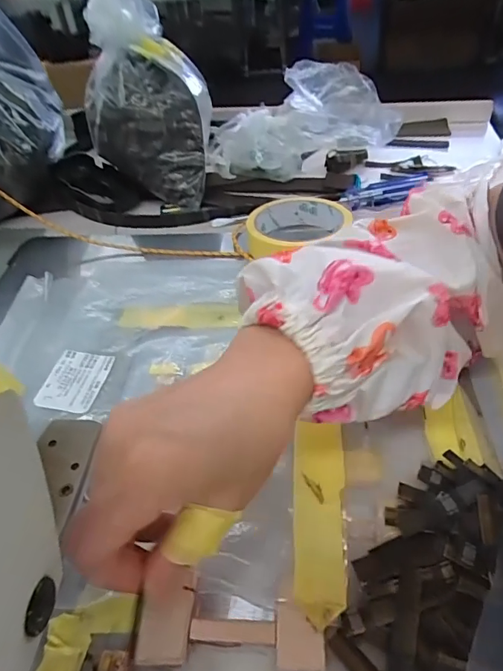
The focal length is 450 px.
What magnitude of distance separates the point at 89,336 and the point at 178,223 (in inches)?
6.83

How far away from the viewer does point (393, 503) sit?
0.227 metres

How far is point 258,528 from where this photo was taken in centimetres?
23.5

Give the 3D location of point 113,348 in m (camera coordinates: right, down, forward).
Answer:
(-0.102, 0.010, 0.336)

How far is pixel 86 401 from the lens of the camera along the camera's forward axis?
0.303 metres

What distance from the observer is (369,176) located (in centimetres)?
52.8

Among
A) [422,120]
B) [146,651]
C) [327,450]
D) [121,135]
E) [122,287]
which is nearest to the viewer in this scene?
[146,651]

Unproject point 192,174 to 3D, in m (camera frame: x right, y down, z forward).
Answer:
(-0.059, -0.164, 0.469)

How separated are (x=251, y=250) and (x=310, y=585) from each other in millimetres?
278

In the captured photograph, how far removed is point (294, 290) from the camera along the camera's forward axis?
216mm

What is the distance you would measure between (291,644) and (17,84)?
56.7 cm

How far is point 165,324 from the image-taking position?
0.351 meters

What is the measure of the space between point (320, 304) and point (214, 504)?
0.319ft

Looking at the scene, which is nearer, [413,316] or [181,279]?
[413,316]

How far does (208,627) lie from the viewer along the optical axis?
0.196 meters

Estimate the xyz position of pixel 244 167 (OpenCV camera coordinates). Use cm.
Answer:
(-0.8, -18.9, 51.8)

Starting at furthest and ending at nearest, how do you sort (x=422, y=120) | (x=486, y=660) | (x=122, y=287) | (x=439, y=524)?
1. (x=422, y=120)
2. (x=122, y=287)
3. (x=439, y=524)
4. (x=486, y=660)

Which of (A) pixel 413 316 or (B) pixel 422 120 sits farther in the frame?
(B) pixel 422 120

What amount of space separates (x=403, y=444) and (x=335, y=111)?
0.420 m

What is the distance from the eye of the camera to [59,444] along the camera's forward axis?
277 millimetres

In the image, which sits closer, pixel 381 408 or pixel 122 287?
pixel 381 408

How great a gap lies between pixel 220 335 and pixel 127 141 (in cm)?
24.7

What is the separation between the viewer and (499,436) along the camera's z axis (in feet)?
0.859
